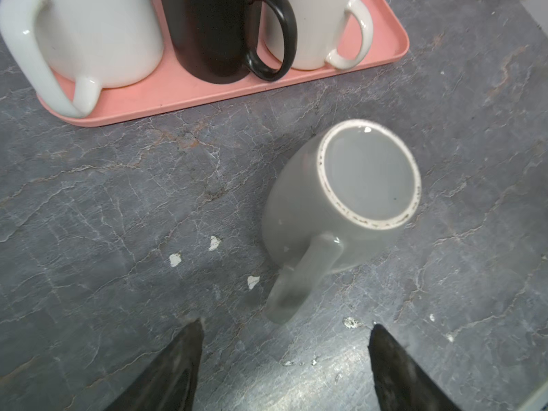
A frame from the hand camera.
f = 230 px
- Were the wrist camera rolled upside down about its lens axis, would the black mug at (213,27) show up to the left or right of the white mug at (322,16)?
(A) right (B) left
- A
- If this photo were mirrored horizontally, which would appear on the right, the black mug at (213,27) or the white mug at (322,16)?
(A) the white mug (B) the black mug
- B
